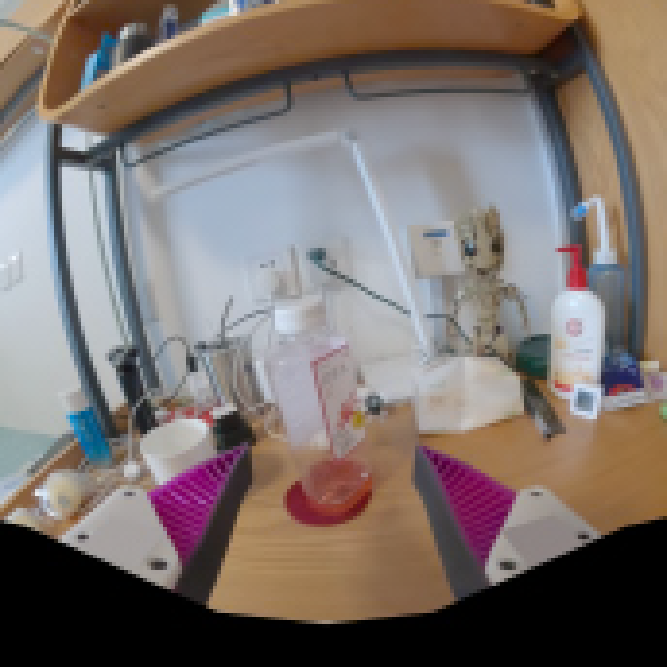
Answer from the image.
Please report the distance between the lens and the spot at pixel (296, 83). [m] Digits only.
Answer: 0.376
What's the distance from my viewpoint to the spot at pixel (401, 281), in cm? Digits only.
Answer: 49.7
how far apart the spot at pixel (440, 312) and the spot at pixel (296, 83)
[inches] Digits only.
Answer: 16.6
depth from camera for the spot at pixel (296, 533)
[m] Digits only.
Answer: 0.267
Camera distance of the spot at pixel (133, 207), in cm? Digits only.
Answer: 54.2
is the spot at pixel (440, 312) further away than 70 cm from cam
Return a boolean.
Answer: False
